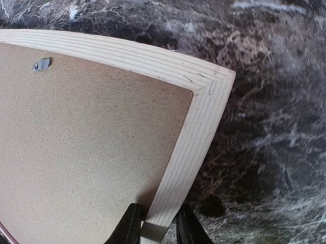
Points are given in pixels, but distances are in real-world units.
### How much distance lies between the spot at pixel (180,178) and the spot at pixel (273,156), point to point? Reply in plain English.
I get 54 mm.

### Could you estimate how far the spot at pixel (98,107) is from the camera? Reply in plain English.
The camera is 94 mm from the spot at pixel (98,107).

### Distance of the wooden rail seen at (193,147) relative to the spot at pixel (43,39)? Reply in plain English.
Around 124 mm.

### Give the depth of the spot at pixel (180,178) relative to the camera. Reply in plain English.
81 mm or so.

### Can you tell how far the wooden rail seen at (193,147) is from the camera? Reply in plain English.
Maybe 79 mm.

